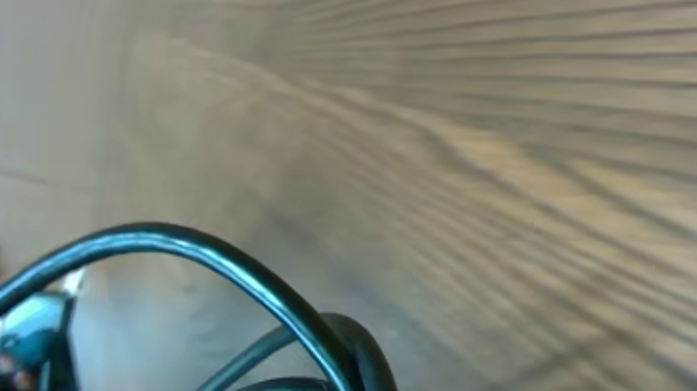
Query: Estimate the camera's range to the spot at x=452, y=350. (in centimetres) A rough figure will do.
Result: 20 centimetres.
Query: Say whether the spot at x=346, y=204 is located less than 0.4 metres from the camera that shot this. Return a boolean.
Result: true
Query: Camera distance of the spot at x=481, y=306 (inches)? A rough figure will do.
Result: Looks like 8 inches.
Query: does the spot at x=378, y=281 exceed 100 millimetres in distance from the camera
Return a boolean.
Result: true
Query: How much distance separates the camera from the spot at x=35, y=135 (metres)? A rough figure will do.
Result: Looks like 0.81 metres.
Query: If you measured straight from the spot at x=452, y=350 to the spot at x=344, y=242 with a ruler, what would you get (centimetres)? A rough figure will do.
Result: approx 9 centimetres
